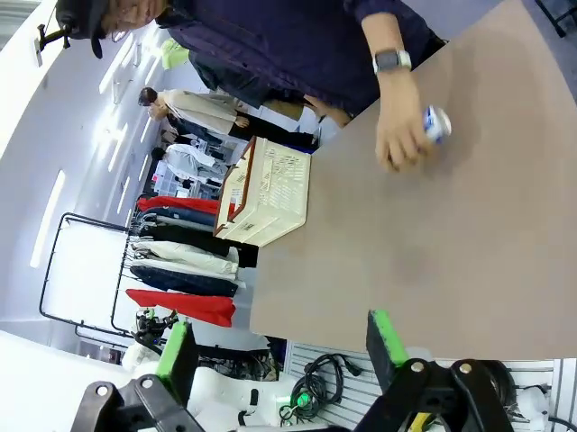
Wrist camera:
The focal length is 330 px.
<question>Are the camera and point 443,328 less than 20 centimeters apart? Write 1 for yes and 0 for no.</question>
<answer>0</answer>
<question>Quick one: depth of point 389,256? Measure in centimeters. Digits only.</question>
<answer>61.3</answer>
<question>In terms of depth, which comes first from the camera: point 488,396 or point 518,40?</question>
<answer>point 488,396</answer>
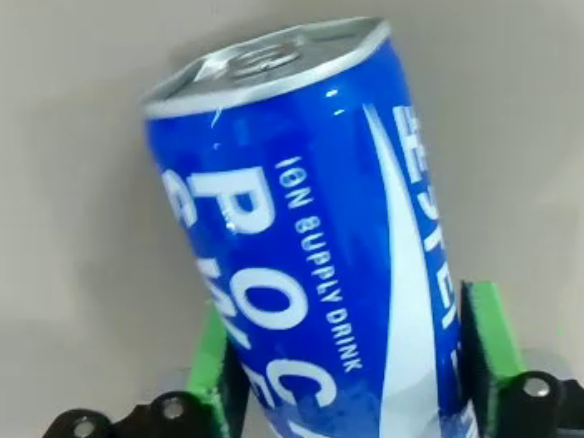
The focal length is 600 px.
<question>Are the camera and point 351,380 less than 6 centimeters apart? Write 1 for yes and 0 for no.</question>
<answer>0</answer>
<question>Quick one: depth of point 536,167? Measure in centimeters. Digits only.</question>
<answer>15.4</answer>
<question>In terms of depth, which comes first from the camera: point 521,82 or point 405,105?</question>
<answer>point 405,105</answer>
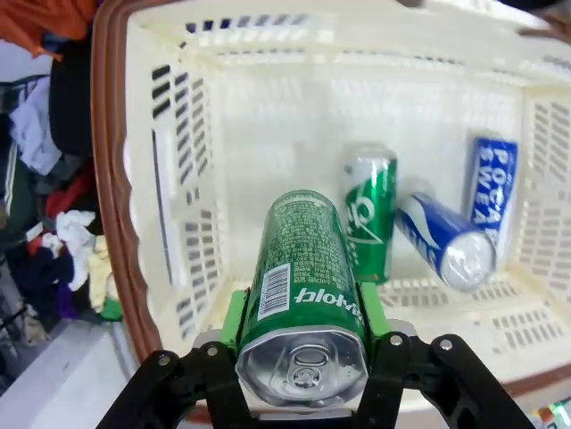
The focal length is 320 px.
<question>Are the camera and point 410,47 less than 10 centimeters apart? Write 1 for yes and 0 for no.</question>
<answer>0</answer>
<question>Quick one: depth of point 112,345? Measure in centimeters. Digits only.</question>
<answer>149.9</answer>
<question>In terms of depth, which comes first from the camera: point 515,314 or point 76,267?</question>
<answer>point 515,314</answer>
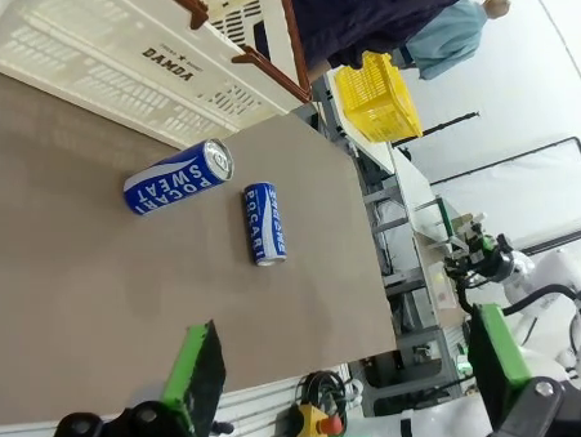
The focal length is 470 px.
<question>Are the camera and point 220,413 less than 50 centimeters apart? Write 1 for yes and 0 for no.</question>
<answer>0</answer>
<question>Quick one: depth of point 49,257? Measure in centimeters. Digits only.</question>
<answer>42.7</answer>
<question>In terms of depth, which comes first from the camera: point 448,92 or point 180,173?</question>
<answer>point 180,173</answer>
